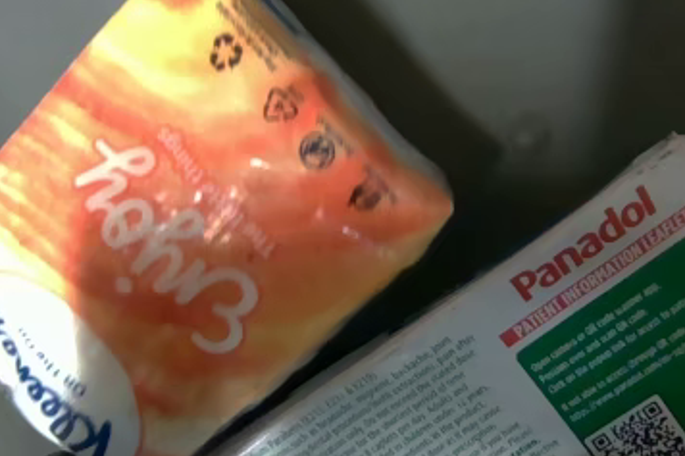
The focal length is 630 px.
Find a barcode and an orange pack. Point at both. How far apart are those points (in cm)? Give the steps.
Barcode: at (643, 449), depth ≈ 9.2 cm
Orange pack: at (202, 202), depth ≈ 8.3 cm
Gap across the image ≈ 7.1 cm
Depth gap = 9.2 - 8.3 = 0.9 cm
Straight-line distance = √(gap across the image² + depth gap²) = √(7.1² + 0.9²) = 7.2 cm
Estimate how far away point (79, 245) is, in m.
0.086
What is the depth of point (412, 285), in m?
0.113
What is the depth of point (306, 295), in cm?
8.5
